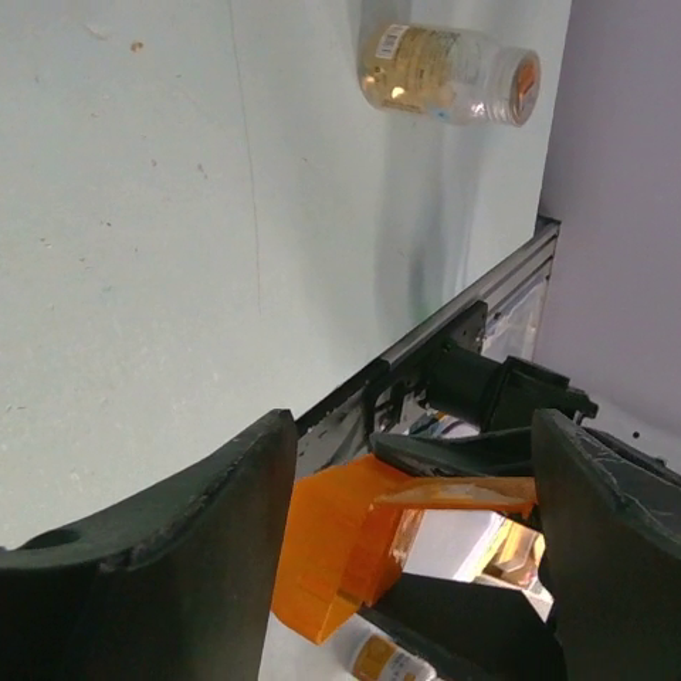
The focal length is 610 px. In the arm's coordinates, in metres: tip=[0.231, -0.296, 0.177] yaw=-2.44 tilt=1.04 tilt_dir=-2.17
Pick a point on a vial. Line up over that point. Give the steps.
Vial: pixel (443, 74)
Where the gripper would land: (20, 251)
Error right in the picture ≈ 0.213 m
Error up in the picture ≈ 0.024 m
Picture right, in the arm's axes = (cos(yaw), sin(yaw)) = (cos(-2.44), sin(-2.44)) = (-0.764, -0.645)
Picture up, in the arm's axes = (-sin(yaw), cos(yaw)) = (0.645, -0.764)
Move = error right * picture right + error up * picture up = 0.213 * (-0.764, -0.645) + 0.024 * (0.645, -0.764) = (-0.147, -0.156) m
New position = tip + move = (0.231, -0.296) + (-0.147, -0.156) = (0.084, -0.452) m
Length of the move = sqrt((-0.147)^2 + (-0.156)^2) = 0.214 m
Already lined up (within 0.02 m)? 0.214 >= 0.02, so no
